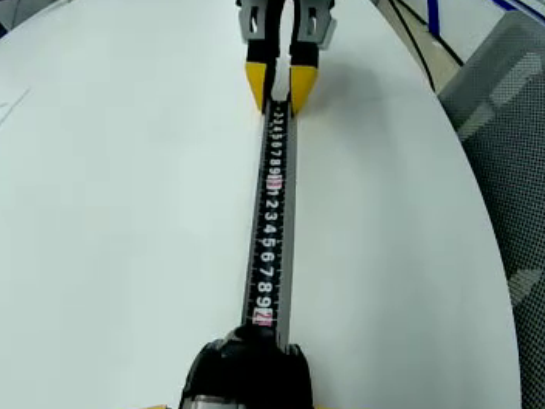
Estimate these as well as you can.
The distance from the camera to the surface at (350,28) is 18.7in.
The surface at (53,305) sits 7.1in from the camera.
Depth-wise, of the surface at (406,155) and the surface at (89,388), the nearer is the surface at (89,388).
